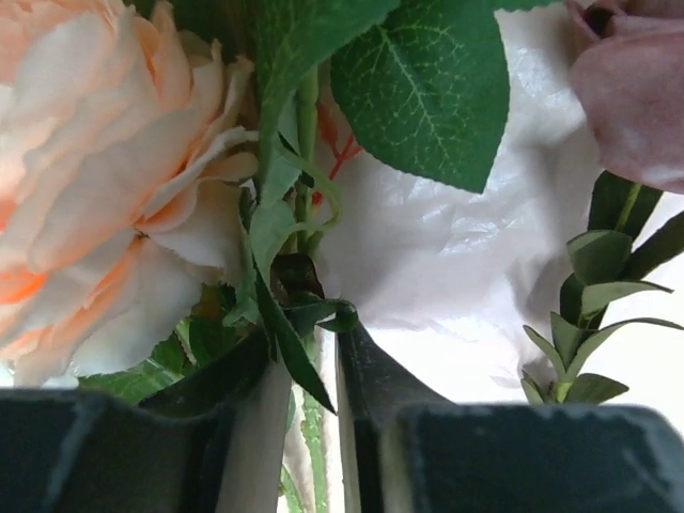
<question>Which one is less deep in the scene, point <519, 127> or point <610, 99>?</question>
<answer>point <610, 99></answer>
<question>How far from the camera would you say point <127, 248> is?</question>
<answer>6.9 cm</answer>
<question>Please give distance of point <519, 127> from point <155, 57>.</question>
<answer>8.3 cm</answer>
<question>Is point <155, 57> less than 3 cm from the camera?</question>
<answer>no</answer>
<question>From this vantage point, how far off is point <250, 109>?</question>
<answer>8.0 cm</answer>
